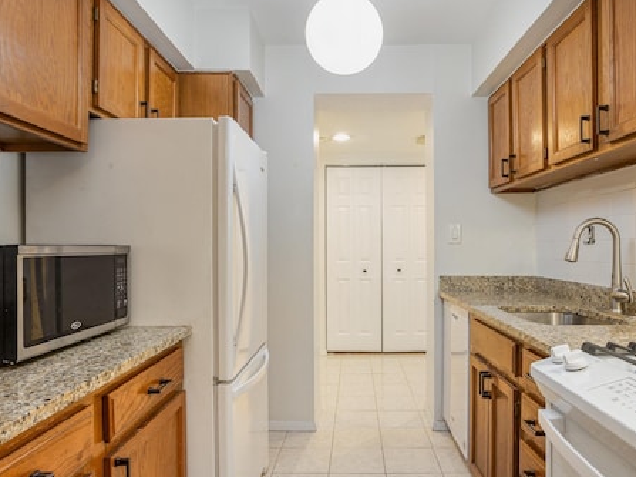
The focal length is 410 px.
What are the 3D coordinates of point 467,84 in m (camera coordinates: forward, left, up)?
(2.59, -0.96, 0.98)

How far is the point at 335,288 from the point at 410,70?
2.57 meters

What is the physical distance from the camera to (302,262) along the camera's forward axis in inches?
103

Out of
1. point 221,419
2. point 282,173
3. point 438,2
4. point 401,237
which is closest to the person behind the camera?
point 221,419

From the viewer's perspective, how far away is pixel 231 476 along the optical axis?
5.00 feet

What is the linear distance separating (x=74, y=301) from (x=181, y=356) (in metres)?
0.40

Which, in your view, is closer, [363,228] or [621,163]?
[621,163]

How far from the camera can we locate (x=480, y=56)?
2.42 meters

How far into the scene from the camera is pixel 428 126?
2723 mm

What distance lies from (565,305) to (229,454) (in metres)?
1.66

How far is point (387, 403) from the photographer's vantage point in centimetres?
303

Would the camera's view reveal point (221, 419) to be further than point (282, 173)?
No

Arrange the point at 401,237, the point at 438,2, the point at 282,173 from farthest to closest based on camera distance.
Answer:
1. the point at 401,237
2. the point at 282,173
3. the point at 438,2

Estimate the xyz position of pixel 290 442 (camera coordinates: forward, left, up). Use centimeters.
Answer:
(247, 15, -122)

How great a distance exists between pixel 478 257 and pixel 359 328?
88.3 inches

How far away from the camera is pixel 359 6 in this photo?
1.49 meters

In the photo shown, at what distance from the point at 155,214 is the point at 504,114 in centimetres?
195

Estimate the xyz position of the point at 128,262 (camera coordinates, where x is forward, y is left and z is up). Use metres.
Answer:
(1.56, 0.68, -0.09)

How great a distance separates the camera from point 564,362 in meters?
0.91

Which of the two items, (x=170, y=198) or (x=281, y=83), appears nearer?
(x=170, y=198)

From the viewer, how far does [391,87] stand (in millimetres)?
2628

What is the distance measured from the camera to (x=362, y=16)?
1496 mm

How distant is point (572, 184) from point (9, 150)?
8.26 ft
